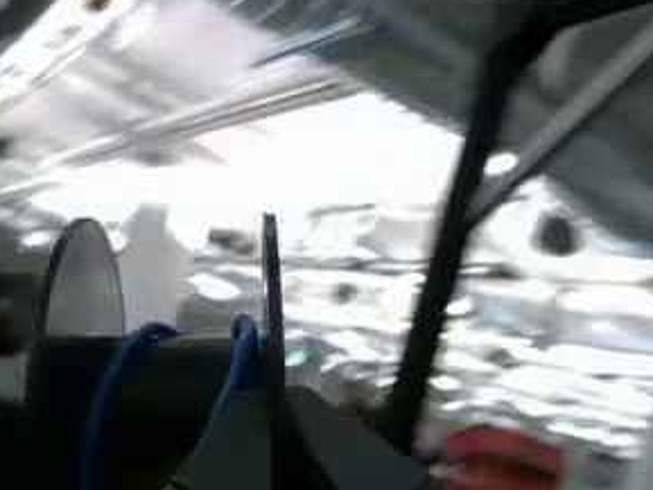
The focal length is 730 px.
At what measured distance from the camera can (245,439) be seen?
0.268 feet

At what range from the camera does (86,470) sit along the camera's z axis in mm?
114

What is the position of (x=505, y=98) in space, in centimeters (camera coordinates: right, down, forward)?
(17.7, -14.8, 79.8)

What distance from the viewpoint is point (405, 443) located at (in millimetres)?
730

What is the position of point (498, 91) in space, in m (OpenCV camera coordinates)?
(0.169, -0.155, 0.794)

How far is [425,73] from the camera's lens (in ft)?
10.150

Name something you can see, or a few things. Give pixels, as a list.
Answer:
- thin blue cord [100,403]

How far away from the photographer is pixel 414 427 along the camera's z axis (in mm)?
736

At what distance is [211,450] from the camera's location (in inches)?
3.07

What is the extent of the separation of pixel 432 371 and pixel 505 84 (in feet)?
0.988

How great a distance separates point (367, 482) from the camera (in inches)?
2.85

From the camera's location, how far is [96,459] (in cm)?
11.5
